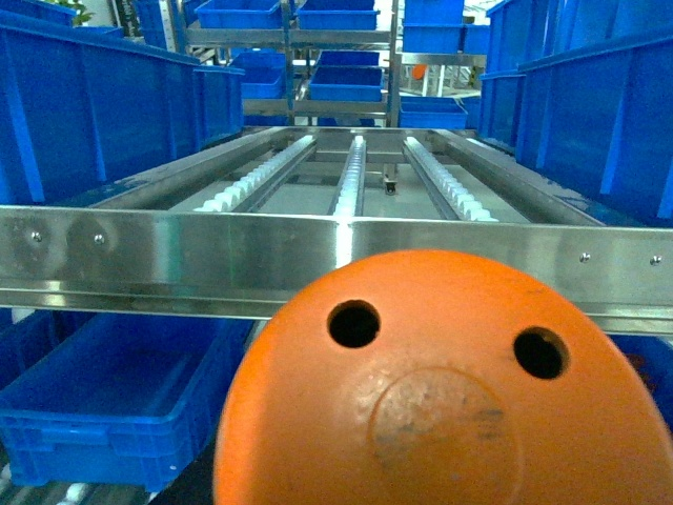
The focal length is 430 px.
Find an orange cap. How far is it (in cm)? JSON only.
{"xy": [442, 400], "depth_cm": 6.4}
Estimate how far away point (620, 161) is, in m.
0.437
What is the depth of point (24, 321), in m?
0.951
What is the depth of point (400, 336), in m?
0.071
